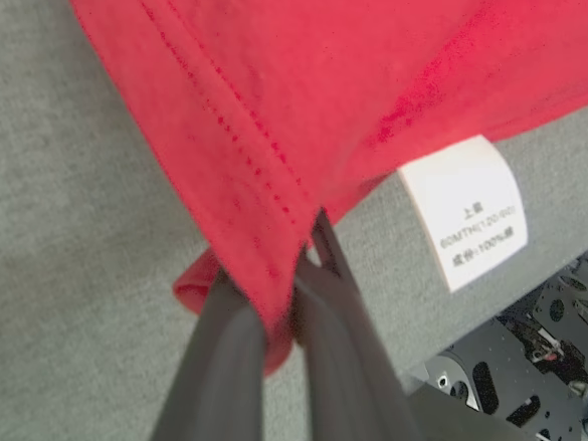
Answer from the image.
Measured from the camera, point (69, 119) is 0.129 m away.
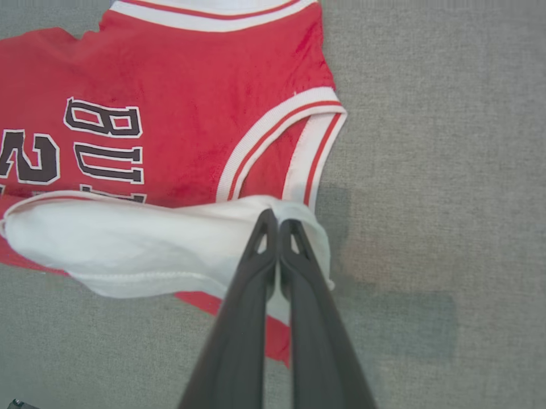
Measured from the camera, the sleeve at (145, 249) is 0.112 m away.
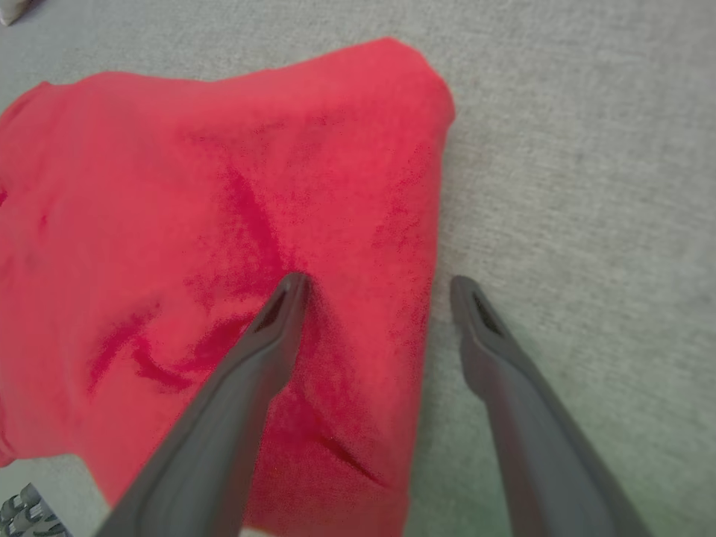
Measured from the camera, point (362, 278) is 0.099 m away.
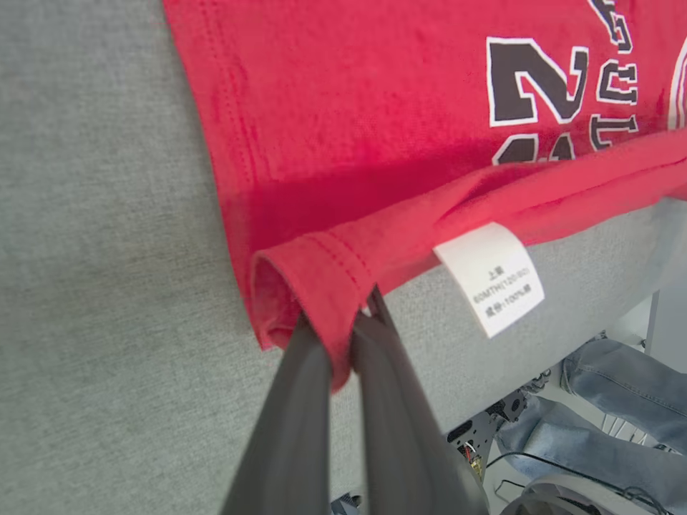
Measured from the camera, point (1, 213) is 0.107 m away.
